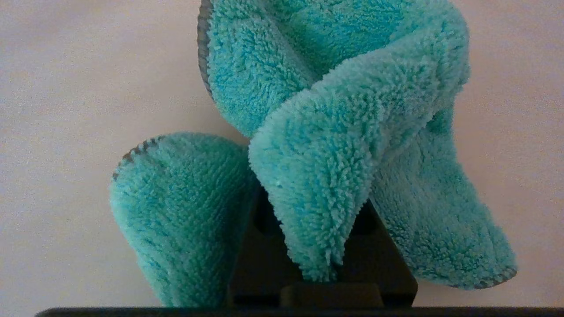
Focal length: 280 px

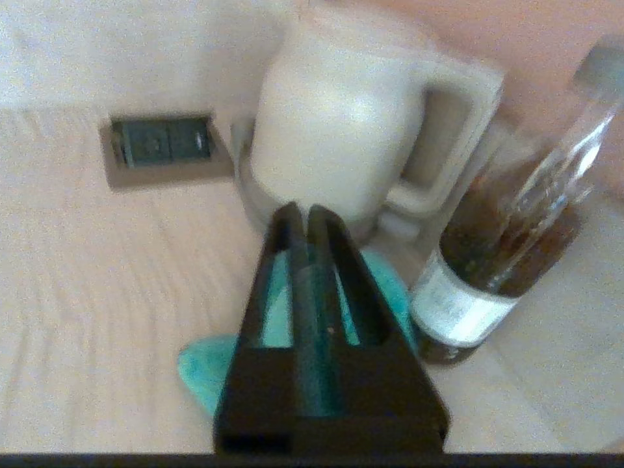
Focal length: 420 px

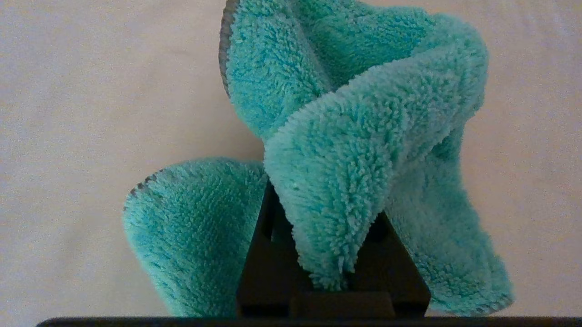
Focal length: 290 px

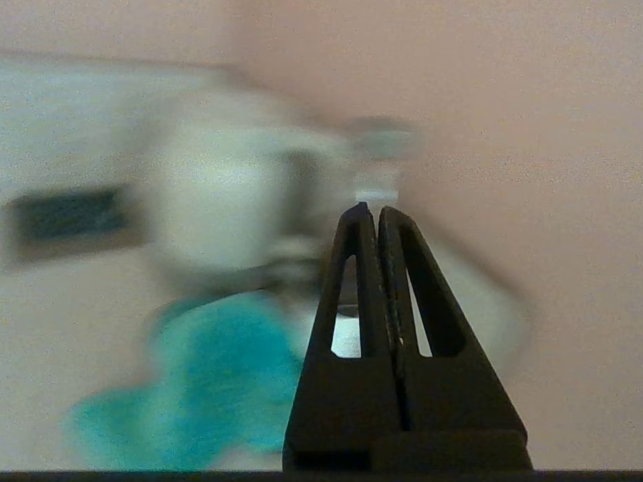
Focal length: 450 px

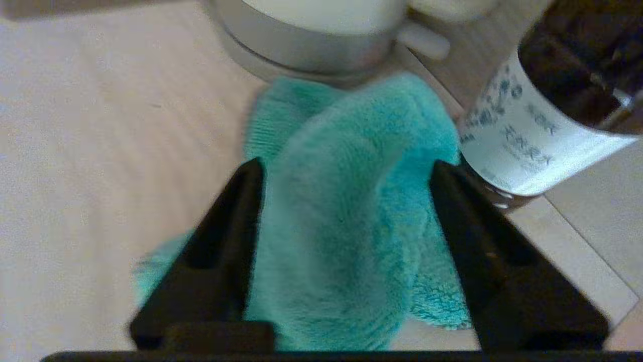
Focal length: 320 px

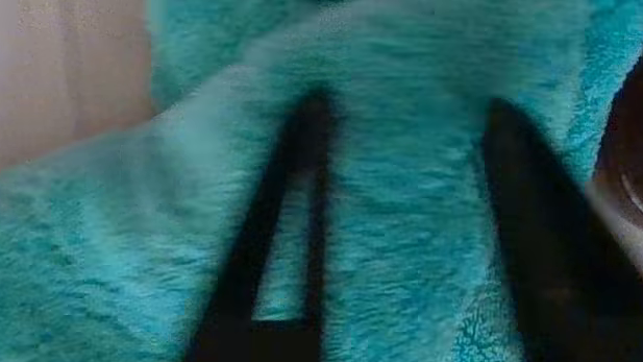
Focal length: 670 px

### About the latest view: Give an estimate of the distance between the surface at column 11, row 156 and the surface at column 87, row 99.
approx. 2.3 centimeters

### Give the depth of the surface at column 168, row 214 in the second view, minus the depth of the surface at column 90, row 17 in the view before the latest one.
15.3 centimeters

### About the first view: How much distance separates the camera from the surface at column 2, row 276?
approx. 11.6 centimeters

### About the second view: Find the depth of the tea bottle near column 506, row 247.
approx. 24.2 centimeters

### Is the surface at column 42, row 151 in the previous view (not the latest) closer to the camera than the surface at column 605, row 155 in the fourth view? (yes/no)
yes

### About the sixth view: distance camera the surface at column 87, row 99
approx. 17.5 centimeters

